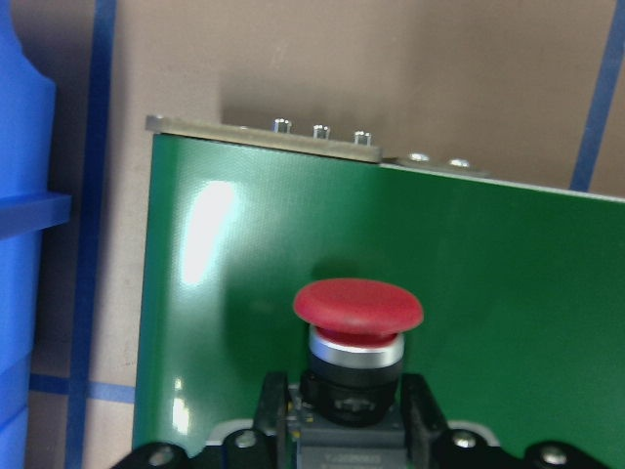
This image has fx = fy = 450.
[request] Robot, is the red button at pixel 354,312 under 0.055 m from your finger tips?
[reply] yes
